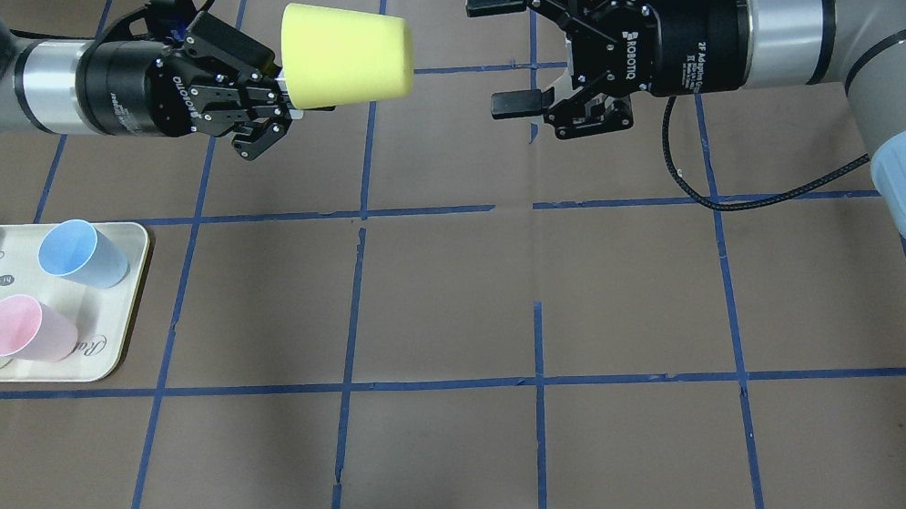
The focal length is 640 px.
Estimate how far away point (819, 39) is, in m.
0.384
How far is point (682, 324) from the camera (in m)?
0.806
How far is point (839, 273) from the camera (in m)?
0.825
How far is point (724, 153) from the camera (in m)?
0.902
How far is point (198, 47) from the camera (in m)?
0.458
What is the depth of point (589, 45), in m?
0.411
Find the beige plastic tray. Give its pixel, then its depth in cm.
(55, 301), 86.5 cm
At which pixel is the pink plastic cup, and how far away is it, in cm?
(12, 325), 80.5 cm
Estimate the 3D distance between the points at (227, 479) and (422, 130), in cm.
52.0
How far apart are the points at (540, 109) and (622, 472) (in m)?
0.474
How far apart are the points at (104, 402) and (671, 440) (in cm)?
70.4
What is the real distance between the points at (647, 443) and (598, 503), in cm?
8.8
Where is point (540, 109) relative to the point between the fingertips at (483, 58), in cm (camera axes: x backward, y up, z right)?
-2.5, -3.1, 4.1
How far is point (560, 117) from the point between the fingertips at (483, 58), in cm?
7.2
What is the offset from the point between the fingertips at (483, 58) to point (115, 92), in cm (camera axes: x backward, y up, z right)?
-2.8, -1.8, -27.4
